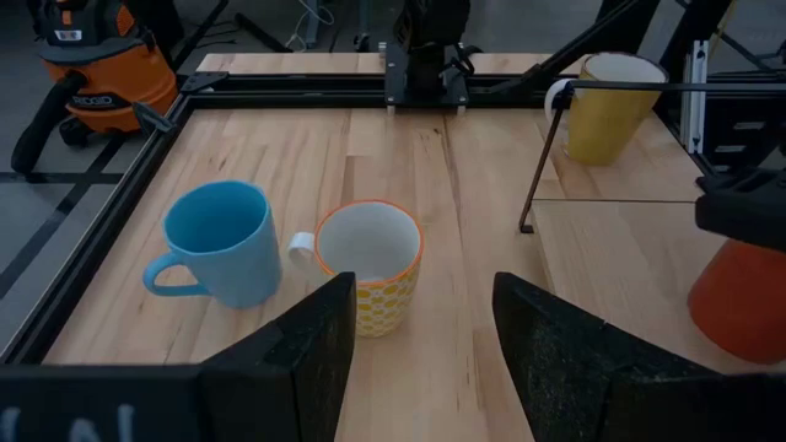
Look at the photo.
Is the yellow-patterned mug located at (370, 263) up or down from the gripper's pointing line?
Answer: down
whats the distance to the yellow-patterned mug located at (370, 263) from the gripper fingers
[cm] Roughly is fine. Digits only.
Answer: 23
